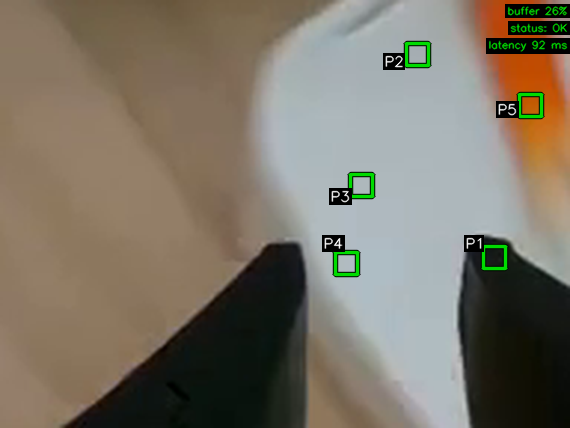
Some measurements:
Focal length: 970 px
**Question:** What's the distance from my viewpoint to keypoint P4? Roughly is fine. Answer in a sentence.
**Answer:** Keypoint P4 sits about 265mm away.

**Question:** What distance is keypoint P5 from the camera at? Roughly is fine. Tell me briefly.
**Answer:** Roughly 279mm.

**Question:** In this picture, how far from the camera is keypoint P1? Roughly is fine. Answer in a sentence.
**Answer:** Keypoint P1 sits about 102mm away.

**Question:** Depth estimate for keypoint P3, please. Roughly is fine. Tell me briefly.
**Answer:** Close to 269mm.

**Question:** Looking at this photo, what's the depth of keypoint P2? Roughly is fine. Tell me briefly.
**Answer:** Looks like 280mm.

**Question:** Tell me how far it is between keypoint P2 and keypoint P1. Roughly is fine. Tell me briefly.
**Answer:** Somewhere around 185mm.

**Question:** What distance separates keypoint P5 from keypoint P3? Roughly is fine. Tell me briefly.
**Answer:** Approximately 57mm.

